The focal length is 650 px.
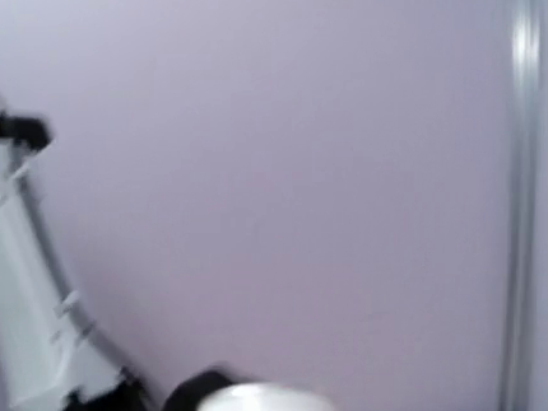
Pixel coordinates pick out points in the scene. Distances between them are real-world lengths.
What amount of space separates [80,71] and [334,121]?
325 mm

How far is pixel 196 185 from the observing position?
774 mm

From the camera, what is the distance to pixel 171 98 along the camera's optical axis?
2.477 ft

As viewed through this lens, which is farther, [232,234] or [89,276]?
[232,234]

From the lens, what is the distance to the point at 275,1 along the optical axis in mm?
795

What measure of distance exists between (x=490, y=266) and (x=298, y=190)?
1.118 feet

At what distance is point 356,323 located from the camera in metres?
0.871

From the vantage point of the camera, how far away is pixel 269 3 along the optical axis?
31.17 inches

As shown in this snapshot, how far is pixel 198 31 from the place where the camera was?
761mm

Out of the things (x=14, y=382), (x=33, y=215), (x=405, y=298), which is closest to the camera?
(x=14, y=382)

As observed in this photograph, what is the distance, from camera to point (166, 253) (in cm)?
76.6

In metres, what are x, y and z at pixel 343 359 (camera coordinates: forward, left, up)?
(0.866, -0.094, -0.209)

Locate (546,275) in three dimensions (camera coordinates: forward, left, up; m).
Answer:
(0.905, -0.396, -0.103)

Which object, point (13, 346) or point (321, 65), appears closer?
point (13, 346)

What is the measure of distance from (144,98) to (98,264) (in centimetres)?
20.0

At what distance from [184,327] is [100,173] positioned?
21.1 centimetres

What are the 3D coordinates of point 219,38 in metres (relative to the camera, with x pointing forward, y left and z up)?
(0.772, 0.065, 0.202)

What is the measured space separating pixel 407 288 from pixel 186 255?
1.053 ft

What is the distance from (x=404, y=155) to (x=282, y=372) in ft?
1.097

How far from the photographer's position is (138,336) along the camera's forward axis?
2.489ft

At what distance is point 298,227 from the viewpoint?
82.8 centimetres

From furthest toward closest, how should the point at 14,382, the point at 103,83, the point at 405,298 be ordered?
the point at 405,298 > the point at 103,83 > the point at 14,382

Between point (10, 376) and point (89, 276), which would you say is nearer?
point (10, 376)
